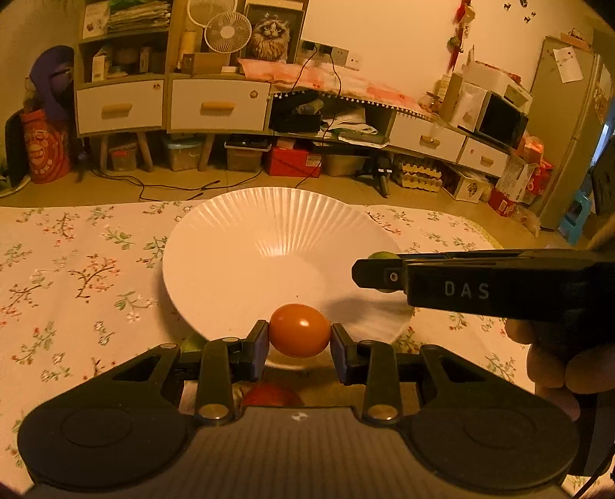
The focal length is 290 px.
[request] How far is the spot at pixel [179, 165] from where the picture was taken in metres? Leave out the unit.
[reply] 1.049
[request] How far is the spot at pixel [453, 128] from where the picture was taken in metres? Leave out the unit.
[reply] 1.165
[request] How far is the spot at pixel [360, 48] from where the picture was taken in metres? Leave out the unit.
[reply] 1.057
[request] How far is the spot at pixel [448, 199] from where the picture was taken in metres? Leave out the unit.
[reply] 1.411
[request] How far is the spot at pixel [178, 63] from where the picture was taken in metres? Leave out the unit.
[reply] 0.803
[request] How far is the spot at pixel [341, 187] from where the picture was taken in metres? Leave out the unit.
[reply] 1.195
